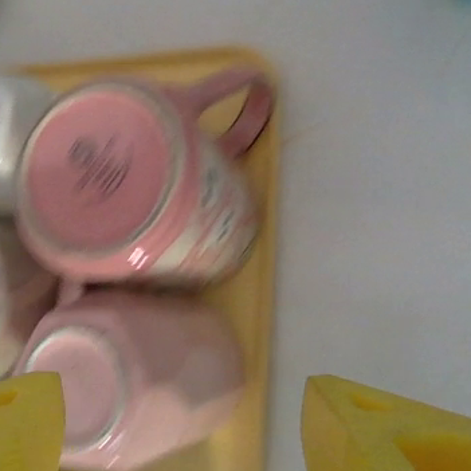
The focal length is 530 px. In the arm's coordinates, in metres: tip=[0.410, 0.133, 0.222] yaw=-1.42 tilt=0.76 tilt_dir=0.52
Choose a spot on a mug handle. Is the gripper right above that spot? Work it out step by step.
Mug handle: at (195, 98)
Where the gripper would land: (304, 357)
Offset right in the picture ≈ -0.031 m
Offset up in the picture ≈ 0.111 m
Picture right, in the arm's axes = (cos(yaw), sin(yaw)) = (cos(-1.42), sin(-1.42)) = (0.150, -0.989)
Picture up, in the arm's axes = (-sin(yaw), cos(yaw)) = (0.989, 0.150)
Move = offset right × picture right + offset up × picture up = -0.031 × (0.150, -0.989) + 0.111 × (0.989, 0.150) = (0.105, 0.047) m
Target = tip + move = (0.410, 0.133) + (0.105, 0.047) = (0.515, 0.180) m
Distance to move = √(0.105² + 0.047²) = 0.115 m
Lined up (within 0.02 m)? 0.115 ≥ 0.02, so no
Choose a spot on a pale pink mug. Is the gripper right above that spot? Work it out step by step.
Pale pink mug: at (129, 195)
Where the gripper would land: (304, 357)
Offset right in the picture ≈ -0.052 m
Offset up in the picture ≈ 0.065 m
Picture right, in the arm's axes = (cos(yaw), sin(yaw)) = (cos(-1.42), sin(-1.42)) = (0.150, -0.989)
Picture up, in the arm's axes = (-sin(yaw), cos(yaw)) = (0.989, 0.150)
Move = offset right × picture right + offset up × picture up = -0.052 × (0.150, -0.989) + 0.065 × (0.989, 0.150) = (0.056, 0.061) m
Target = tip + move = (0.410, 0.133) + (0.056, 0.061) = (0.466, 0.194) m
Distance to move = √(0.056² + 0.061²) = 0.083 m
Lined up (within 0.02 m)? 0.083 ≥ 0.02, so no
